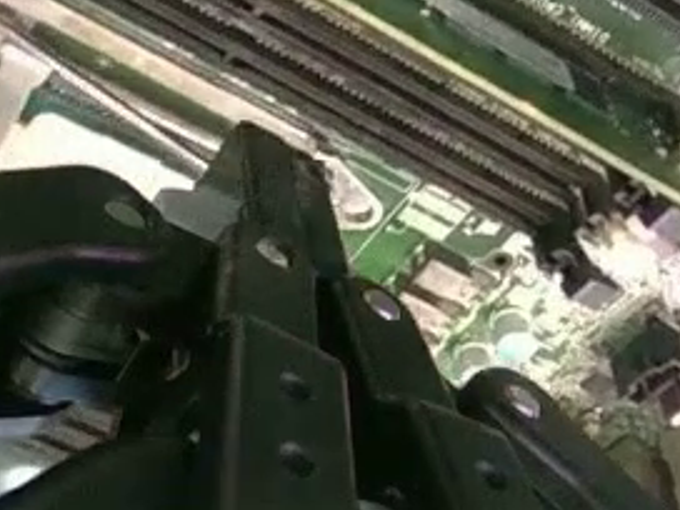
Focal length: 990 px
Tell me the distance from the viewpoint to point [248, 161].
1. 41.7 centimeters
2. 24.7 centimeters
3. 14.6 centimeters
3. 14.6 centimeters
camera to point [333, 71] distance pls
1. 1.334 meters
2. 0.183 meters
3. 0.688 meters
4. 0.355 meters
2. 0.183 meters
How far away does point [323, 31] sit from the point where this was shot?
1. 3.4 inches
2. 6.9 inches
2. 6.9 inches
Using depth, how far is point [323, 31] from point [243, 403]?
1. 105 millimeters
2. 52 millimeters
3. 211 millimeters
1. 105 millimeters
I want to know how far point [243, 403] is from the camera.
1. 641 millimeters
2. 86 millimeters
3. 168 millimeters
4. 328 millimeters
2. 86 millimeters
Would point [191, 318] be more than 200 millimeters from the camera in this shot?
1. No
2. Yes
1. No
